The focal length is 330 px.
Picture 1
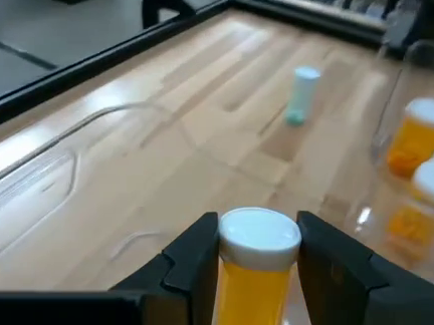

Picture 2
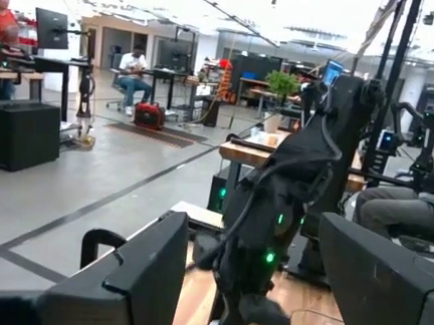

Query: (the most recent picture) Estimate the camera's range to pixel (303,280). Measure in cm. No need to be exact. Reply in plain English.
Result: Depth: 68cm.
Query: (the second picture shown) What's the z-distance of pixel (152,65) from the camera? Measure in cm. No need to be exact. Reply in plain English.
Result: Close to 545cm.
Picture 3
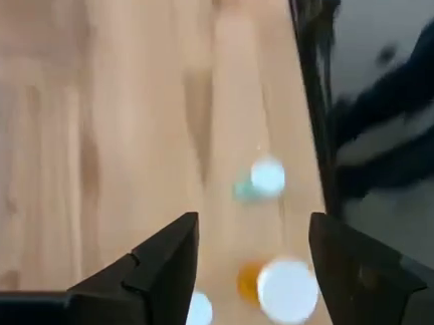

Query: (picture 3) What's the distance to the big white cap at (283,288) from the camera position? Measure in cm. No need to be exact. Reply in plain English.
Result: I'd say 23cm.
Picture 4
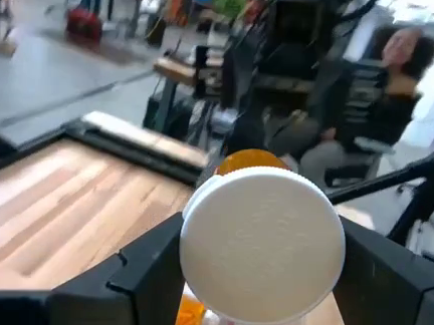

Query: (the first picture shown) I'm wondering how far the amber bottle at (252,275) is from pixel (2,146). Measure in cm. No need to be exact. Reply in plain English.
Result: roughly 32cm
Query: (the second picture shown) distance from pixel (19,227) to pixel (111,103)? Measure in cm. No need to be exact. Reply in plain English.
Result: 399cm or so.
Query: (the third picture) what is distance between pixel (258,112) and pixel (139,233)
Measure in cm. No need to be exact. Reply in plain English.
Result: 17cm or so.
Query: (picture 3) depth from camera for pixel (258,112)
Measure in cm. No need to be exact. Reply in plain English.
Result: Roughly 34cm from the viewpoint.
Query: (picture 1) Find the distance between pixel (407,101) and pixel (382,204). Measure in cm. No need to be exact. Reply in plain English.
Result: About 22cm, straight-line.
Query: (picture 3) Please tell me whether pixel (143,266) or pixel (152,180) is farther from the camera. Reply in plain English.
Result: That's pixel (152,180).
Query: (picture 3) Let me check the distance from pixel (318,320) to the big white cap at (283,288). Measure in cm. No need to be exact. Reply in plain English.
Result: Straight line: 11cm.
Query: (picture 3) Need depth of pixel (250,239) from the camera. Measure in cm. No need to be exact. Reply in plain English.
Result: Its depth is about 31cm.
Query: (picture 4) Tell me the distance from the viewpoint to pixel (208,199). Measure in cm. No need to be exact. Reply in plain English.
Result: 9cm or so.
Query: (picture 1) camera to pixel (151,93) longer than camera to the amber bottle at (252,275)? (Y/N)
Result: Y
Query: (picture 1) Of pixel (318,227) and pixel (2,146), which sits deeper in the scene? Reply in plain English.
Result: My answer is pixel (2,146).
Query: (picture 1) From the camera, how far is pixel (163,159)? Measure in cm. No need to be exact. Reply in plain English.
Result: 32cm.
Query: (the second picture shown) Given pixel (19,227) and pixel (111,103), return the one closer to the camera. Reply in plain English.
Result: It's pixel (19,227).
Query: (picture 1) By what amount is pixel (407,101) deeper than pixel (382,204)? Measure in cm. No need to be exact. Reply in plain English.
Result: About 15cm further away.
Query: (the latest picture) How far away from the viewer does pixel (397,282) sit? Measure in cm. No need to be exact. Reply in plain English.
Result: I'd say 6cm.
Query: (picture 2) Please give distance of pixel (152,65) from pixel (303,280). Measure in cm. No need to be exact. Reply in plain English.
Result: I'd say 526cm.
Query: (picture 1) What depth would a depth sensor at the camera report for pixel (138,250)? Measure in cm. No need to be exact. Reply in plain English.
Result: Roughly 25cm from the viewpoint.
